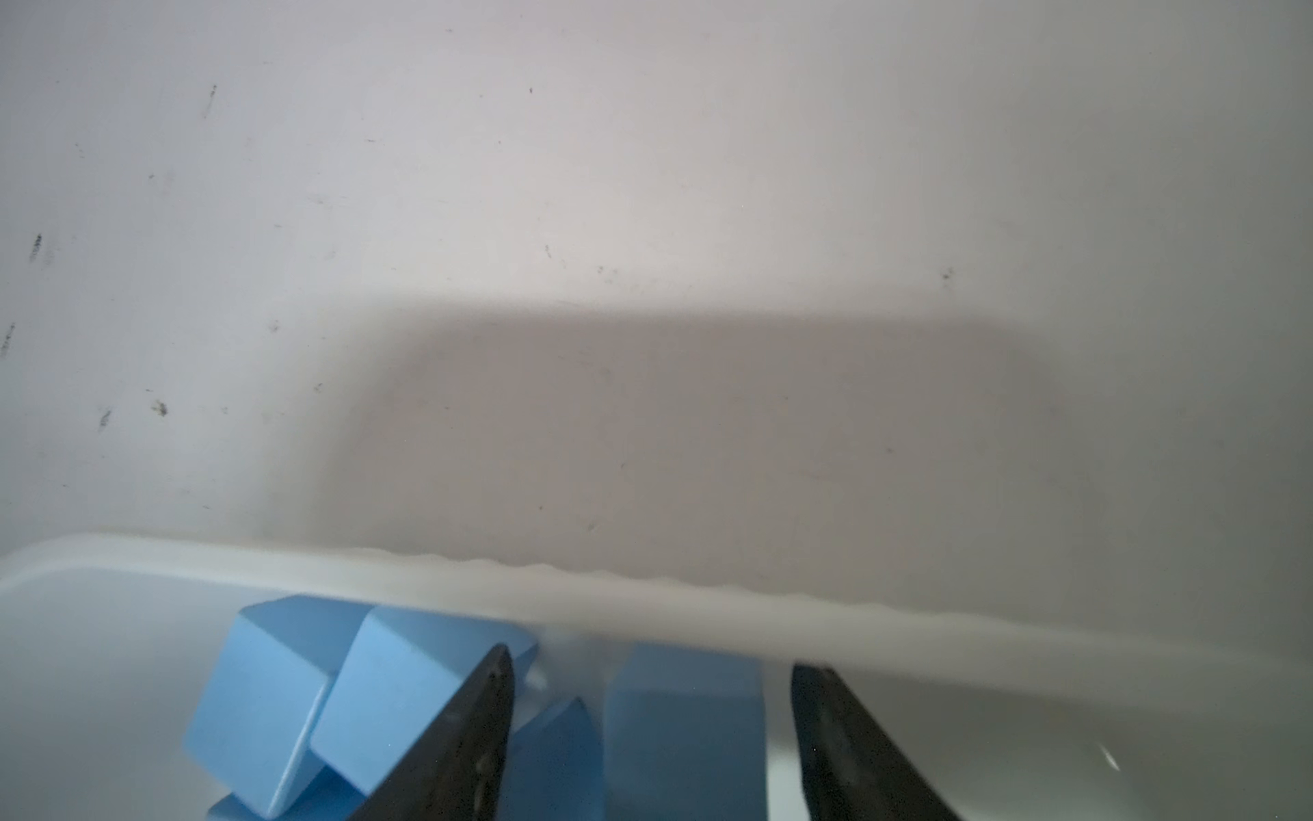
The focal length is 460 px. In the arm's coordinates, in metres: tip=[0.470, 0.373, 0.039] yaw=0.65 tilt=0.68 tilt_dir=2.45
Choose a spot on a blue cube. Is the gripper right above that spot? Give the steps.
Blue cube: at (412, 657)
Where the gripper would land: (655, 669)
Offset right in the picture ≈ -0.049 m
Offset up in the picture ≈ 0.001 m
Picture right, in the arm's axes = (cos(yaw), sin(yaw)) = (cos(0.65), sin(0.65)) = (0.796, 0.605)
Picture up, in the arm's axes = (-sin(yaw), cos(yaw)) = (-0.605, 0.796)
Move = offset right · picture right + offset up · picture up = -0.049 · (0.796, 0.605) + 0.001 · (-0.605, 0.796) = (-0.040, -0.029) m
New position = tip + move = (0.470, 0.373) + (-0.040, -0.029) = (0.430, 0.344) m
Length of the move = √((-0.040)² + (-0.029)²) = 0.049 m
Lined up (within 0.02 m)? 0.049 ≥ 0.02, so no
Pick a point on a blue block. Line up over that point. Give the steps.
Blue block: at (289, 637)
Where the gripper would land: (655, 669)
Offset right in the picture ≈ -0.084 m
Offset up in the picture ≈ 0.002 m
Picture right, in the arm's axes = (cos(yaw), sin(yaw)) = (cos(0.65), sin(0.65)) = (0.796, 0.605)
Picture up, in the arm's axes = (-sin(yaw), cos(yaw)) = (-0.605, 0.796)
Move = offset right · picture right + offset up · picture up = -0.084 · (0.796, 0.605) + 0.002 · (-0.605, 0.796) = (-0.068, -0.049) m
New position = tip + move = (0.470, 0.373) + (-0.068, -0.049) = (0.402, 0.324) m
Length of the move = √((-0.068)² + (-0.049)²) = 0.084 m
Lined up before the move (within 0.02 m)? 0.084 ≥ 0.02, so no
